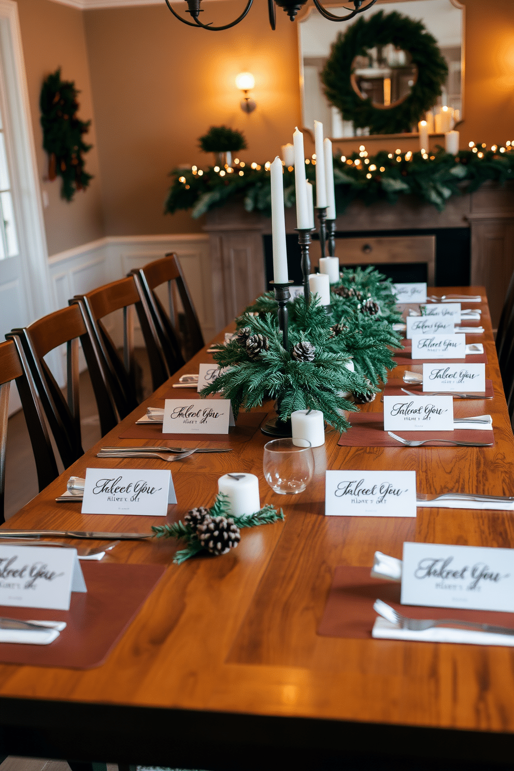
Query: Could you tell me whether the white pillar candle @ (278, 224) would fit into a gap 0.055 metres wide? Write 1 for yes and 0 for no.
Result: 1
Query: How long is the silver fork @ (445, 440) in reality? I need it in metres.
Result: It comes to about 0.19 metres.
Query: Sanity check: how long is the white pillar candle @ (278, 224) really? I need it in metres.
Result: About 0.23 metres, I think.
